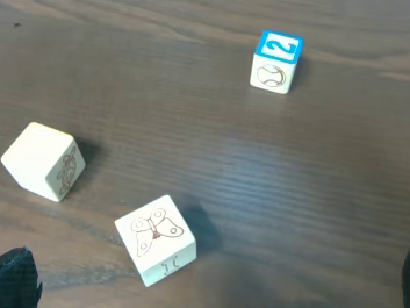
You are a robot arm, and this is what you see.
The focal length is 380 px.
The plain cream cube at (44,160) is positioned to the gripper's left.
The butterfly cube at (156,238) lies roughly 92 mm from the fingertips.
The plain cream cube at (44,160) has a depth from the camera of 201 mm.
